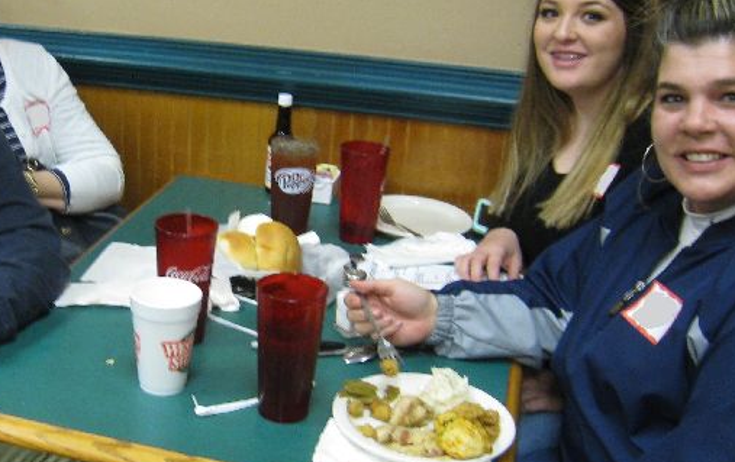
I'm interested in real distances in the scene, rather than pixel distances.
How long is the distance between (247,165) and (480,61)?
0.71 meters

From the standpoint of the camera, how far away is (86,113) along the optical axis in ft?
7.69

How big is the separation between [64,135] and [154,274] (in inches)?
35.4

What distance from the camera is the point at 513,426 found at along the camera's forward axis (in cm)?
121

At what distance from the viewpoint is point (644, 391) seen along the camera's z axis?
4.04 ft

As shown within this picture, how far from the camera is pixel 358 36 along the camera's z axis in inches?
101

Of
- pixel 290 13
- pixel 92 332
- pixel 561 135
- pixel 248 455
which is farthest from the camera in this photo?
pixel 290 13

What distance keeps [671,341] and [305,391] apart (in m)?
0.48

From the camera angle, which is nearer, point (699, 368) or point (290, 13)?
point (699, 368)

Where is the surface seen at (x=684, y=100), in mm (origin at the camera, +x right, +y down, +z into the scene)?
(418, -171, 1280)

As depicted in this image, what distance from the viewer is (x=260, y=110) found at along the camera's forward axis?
260 cm

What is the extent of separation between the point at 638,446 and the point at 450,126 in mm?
1386

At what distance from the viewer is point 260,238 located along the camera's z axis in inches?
63.2

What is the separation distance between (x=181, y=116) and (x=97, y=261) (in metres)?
1.12

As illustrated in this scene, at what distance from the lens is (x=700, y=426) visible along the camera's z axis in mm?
1111

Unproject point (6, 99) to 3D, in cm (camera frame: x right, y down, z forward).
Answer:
(-89, -33, 218)

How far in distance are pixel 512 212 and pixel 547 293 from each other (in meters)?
0.46

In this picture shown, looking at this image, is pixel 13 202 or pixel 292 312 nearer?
pixel 292 312

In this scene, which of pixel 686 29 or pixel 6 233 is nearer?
pixel 686 29

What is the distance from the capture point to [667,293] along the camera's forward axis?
4.18 ft

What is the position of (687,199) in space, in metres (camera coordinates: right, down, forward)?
(0.44, -0.04, 1.33)

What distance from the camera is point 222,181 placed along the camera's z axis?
214 cm

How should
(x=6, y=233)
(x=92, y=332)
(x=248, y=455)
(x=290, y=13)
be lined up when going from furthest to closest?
1. (x=290, y=13)
2. (x=6, y=233)
3. (x=92, y=332)
4. (x=248, y=455)
